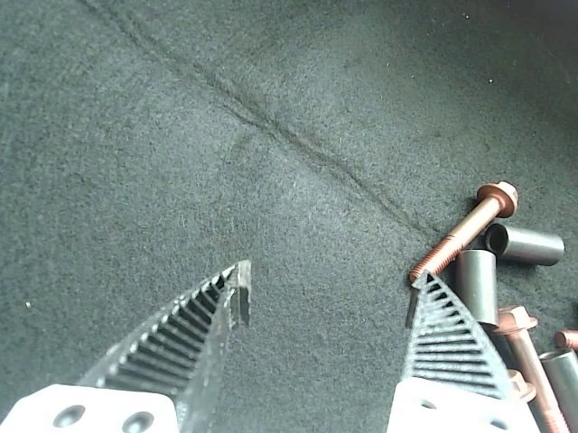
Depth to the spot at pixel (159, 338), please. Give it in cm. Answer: approximately 9.2 cm
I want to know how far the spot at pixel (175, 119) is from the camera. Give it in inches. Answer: approximately 7.0 in
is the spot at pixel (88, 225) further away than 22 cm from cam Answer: no
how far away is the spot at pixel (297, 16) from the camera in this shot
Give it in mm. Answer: approximately 215 mm
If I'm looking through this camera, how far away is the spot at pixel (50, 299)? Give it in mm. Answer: approximately 143 mm
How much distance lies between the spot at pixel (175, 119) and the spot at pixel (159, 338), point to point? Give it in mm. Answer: approximately 111 mm
